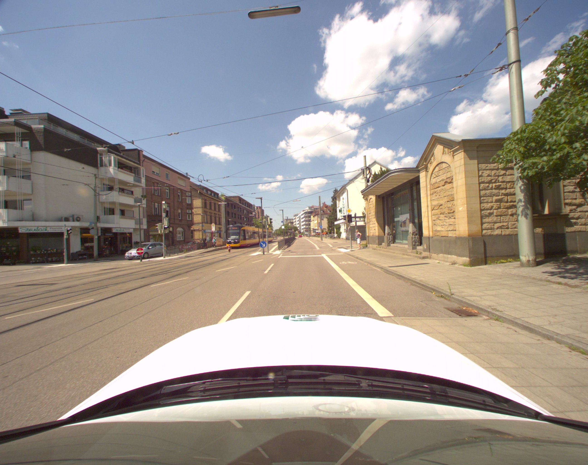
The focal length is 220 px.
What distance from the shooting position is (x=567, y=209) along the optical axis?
7930mm

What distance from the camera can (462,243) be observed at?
8079mm

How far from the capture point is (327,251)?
18988mm

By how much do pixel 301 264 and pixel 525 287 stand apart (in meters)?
8.33

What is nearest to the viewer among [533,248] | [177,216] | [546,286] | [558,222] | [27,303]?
[546,286]

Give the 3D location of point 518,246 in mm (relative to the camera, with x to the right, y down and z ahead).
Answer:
(7235, 499, 7225)

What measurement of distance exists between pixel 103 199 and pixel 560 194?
3625 cm

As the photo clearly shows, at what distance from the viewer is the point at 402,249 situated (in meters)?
13.0

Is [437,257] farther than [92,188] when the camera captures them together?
No

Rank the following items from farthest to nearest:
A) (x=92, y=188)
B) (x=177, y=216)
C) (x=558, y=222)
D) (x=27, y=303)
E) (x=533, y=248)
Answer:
(x=177, y=216) → (x=92, y=188) → (x=558, y=222) → (x=533, y=248) → (x=27, y=303)

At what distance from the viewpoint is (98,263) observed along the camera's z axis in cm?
1966

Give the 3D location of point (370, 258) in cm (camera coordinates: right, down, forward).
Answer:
(413, 152, 1258)

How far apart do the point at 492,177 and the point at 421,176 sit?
2.93 metres

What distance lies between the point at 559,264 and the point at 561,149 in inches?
176

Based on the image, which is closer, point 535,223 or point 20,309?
point 20,309

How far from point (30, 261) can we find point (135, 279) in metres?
20.3

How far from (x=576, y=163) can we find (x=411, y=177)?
7.19m

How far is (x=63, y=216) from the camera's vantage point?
70.3 ft

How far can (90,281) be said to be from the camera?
9.42m

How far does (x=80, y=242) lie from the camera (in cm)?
2297

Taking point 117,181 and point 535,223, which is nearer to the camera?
point 535,223

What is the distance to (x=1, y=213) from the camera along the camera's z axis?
59.6 ft

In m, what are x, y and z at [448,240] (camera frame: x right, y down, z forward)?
(6.14, 0.37, 8.96)
